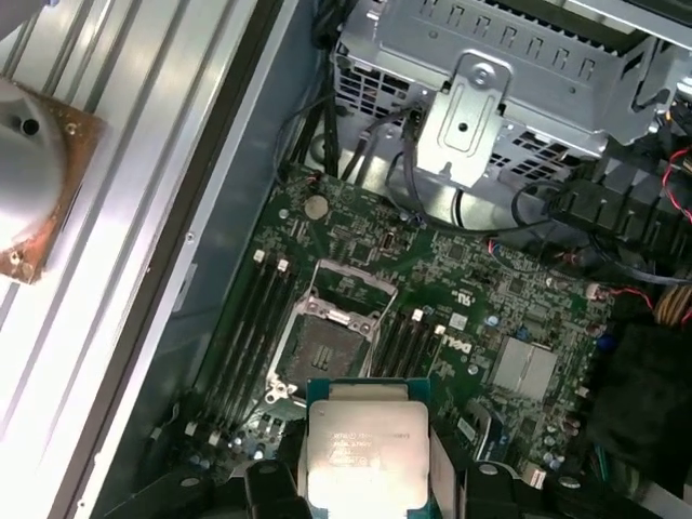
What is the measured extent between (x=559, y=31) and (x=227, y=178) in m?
0.24

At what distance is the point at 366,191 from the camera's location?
362 millimetres

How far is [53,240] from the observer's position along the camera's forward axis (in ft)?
1.22

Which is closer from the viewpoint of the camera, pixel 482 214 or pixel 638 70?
pixel 638 70

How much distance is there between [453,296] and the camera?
14.15 inches

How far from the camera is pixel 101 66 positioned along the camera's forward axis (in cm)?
38.1

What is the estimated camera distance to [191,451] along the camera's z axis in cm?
35.0

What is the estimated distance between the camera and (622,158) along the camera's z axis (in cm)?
28.3

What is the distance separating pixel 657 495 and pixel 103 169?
1.608 feet

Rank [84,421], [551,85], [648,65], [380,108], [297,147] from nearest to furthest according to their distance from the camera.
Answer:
1. [84,421]
2. [648,65]
3. [551,85]
4. [380,108]
5. [297,147]

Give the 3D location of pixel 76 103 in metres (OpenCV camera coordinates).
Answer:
(-0.238, -0.143, 0.378)

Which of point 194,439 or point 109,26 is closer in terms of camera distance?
point 194,439

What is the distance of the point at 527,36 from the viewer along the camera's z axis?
283mm

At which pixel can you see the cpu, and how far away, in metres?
[364, 450], 0.149 metres

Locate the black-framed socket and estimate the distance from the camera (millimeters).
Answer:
(325, 348), 353 millimeters

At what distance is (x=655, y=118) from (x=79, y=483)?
0.35 meters

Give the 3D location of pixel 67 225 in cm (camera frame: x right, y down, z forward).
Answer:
(-24.4, -3.4, 37.5)

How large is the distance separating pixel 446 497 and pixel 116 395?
0.16 m

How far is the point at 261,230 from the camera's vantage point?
1.174ft
